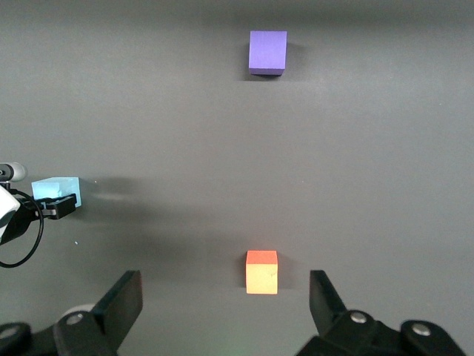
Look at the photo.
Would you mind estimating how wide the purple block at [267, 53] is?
Approximately 6.0 cm.

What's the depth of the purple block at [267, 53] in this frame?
Approximately 47.7 cm.

